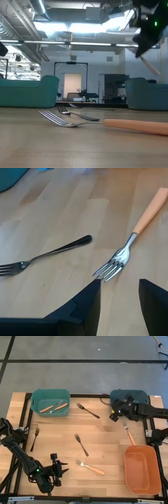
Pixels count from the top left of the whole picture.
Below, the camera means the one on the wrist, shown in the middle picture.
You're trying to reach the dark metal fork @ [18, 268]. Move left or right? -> left
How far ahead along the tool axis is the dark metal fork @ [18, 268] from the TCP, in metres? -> 0.144 m
